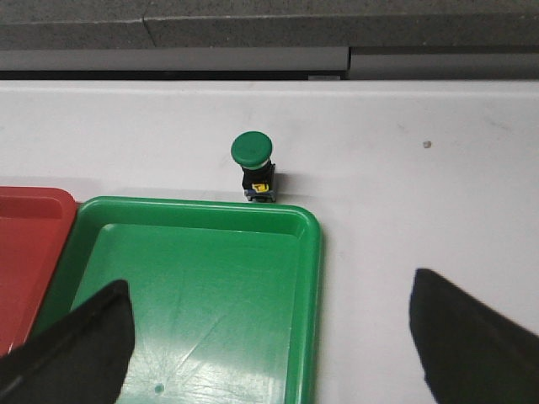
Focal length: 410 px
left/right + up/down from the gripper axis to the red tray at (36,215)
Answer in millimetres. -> left by 253 millimetres, then down by 110 millimetres
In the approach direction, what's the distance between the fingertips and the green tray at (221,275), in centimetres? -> 24.4 centimetres
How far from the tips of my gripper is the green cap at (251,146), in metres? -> 0.267 metres
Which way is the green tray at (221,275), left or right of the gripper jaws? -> left
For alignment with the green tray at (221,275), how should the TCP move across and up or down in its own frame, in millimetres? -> left by 48 millimetres, then down by 142 millimetres
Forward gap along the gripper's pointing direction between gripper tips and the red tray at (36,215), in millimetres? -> 313 millimetres
